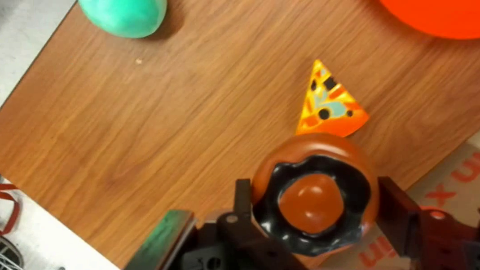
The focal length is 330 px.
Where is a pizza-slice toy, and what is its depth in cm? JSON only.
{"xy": [333, 115], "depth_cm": 29.0}
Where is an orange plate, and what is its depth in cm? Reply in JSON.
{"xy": [459, 19], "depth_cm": 26.9}
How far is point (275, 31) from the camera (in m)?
0.291
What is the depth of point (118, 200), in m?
0.338
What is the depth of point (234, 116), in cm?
31.0
